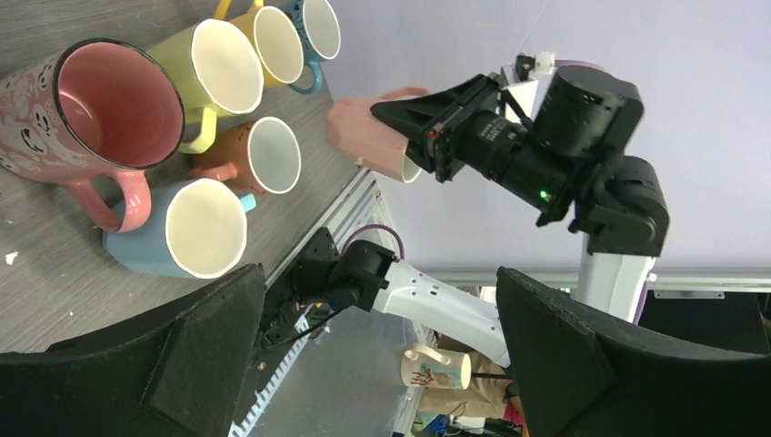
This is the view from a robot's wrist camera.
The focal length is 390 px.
Relative to the orange mug at 253,159, is steering to the left a move away from or toward it? Return JSON.
Answer: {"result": "toward"}
If this photo were flipped upside down, would the pink mug at 360,136 appear below the beige mug at 435,368? Return JSON.
Answer: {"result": "yes"}
If the two were slid sideways, each keeping its distance from the camera, until they overlapped in the picture, which of the pink mug at 360,136 or the beige mug at 435,368 would be partly hidden? Return JSON.
Answer: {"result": "the beige mug"}
Turned a quarter turn clockwise, would the orange mug at 253,159 sit above the beige mug at 435,368 in the picture? Return JSON.
Answer: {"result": "yes"}
If the robot collected items in top-down order as shown in the photo, which of the beige mug at 435,368 or the pink mug at 360,136 would be collected earlier? Return JSON.
Answer: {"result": "the pink mug"}
